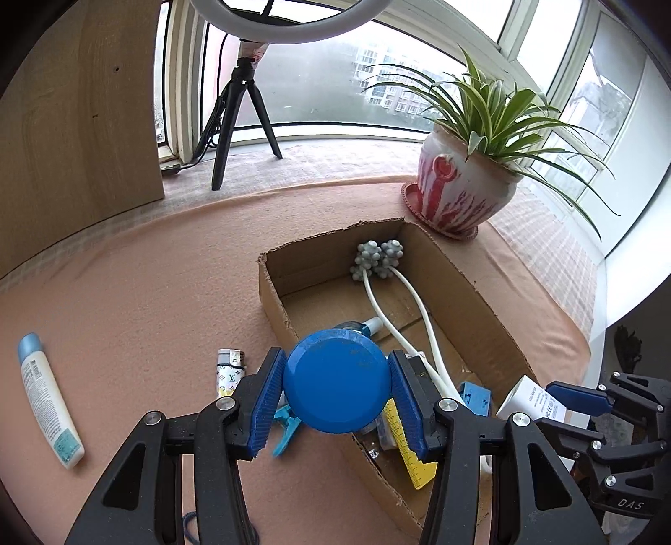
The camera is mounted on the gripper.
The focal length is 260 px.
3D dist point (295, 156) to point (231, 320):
344 mm
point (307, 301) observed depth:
246 mm
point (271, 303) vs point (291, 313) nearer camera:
point (271, 303)
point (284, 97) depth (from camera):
412 mm
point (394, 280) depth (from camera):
286 mm
